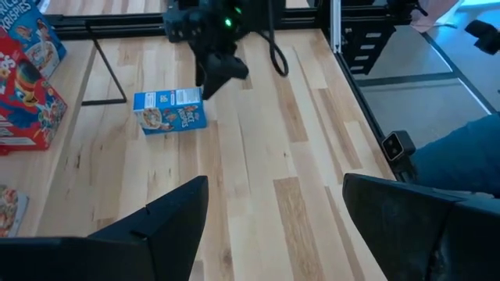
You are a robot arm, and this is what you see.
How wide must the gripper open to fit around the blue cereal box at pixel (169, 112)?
3.2 inches
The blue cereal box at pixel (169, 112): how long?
4.7 inches
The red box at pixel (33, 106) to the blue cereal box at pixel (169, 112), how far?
7.9 inches
